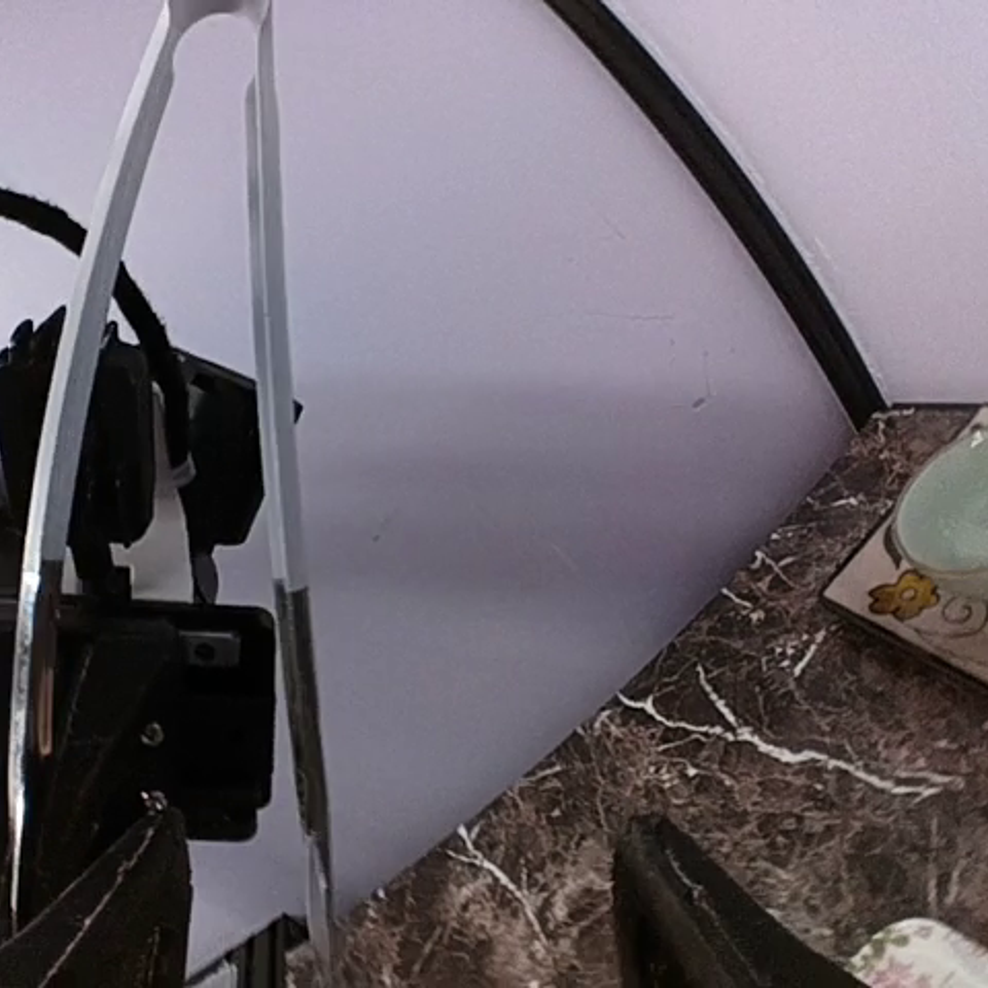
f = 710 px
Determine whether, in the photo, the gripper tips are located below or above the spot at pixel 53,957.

Above

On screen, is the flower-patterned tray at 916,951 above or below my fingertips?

Below

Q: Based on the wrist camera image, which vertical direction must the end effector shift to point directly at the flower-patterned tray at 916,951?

down

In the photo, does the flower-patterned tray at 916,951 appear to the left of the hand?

No

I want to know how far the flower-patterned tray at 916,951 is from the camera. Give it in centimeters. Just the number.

19.2

